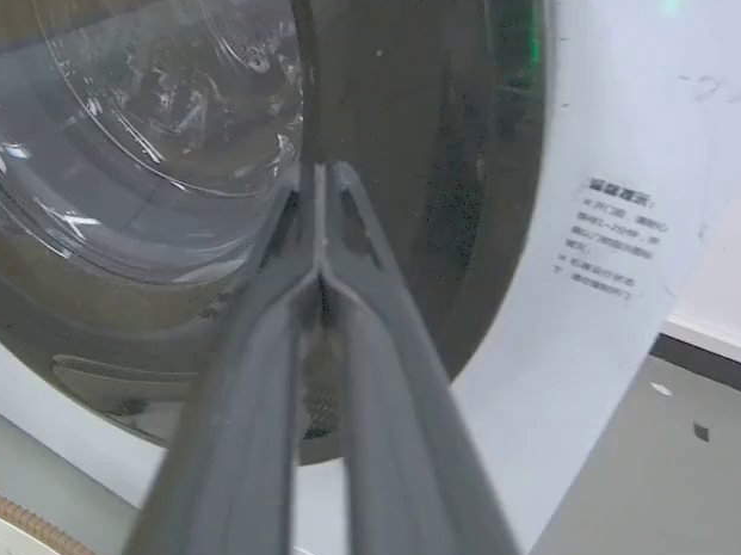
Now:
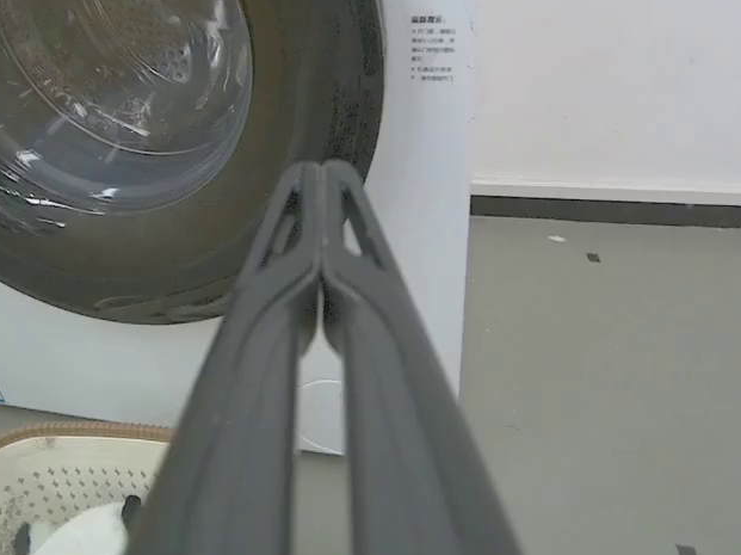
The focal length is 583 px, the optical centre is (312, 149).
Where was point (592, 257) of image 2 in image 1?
[700, 431]
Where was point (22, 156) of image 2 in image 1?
[5, 151]
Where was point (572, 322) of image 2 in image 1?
[648, 520]
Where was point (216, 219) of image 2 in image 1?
[205, 333]
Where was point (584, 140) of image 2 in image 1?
[738, 284]
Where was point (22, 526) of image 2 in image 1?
out of view
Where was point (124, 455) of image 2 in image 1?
[32, 552]
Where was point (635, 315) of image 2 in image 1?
[734, 539]
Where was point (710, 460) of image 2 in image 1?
out of view
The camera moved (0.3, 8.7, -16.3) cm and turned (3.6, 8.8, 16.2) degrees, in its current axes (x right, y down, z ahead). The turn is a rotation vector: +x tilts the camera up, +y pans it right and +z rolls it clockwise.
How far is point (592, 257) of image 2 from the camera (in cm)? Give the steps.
In image 1: (700, 431)
Lens distortion: too large to triangulate
Depth by eye ≈ 89.1 cm
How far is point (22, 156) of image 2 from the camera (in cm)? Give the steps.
In image 1: (5, 151)
Lens distortion: small
Without the rotation = (5, 151) rotated by (-3.6, -8.8, -16.2) degrees = (-102, 298)
Shift in y = 298 − 156 = 142 px
Pixels from centre = 298 − 149 = 149 px
Depth = (focal length × move down − pixels from centre × move ahead) / shift = (583 × 8.7 − 149 × (-16.3)) / 142 = (5072.1 − (-2428.7)) / 142 = 7500.8 / 142 = 52.8 cm
